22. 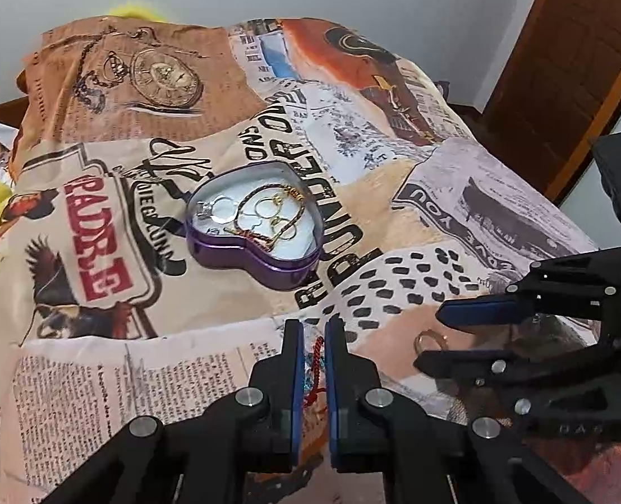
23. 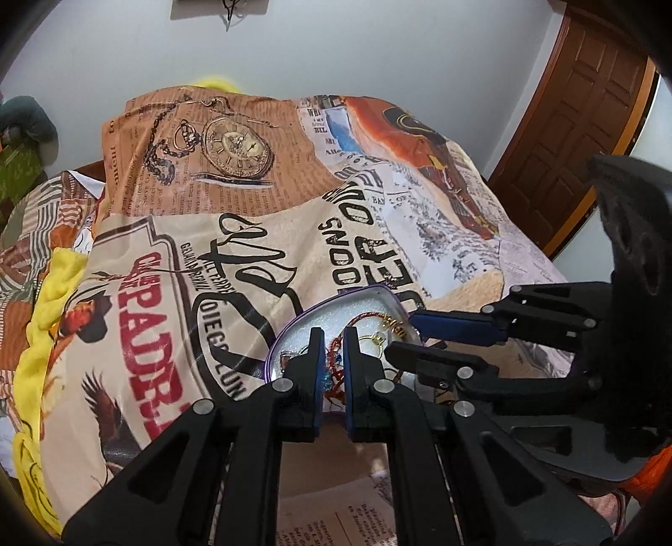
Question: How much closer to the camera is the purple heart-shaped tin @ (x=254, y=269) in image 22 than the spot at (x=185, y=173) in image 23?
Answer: 1.9 inches

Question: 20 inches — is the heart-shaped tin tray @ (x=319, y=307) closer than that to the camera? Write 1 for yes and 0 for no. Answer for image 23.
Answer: 1

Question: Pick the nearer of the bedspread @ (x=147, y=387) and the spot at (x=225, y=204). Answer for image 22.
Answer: the bedspread @ (x=147, y=387)

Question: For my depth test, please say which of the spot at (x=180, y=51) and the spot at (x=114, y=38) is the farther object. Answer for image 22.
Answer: the spot at (x=180, y=51)

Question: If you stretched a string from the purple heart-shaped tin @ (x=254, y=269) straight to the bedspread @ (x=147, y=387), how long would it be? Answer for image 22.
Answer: 4.3 inches

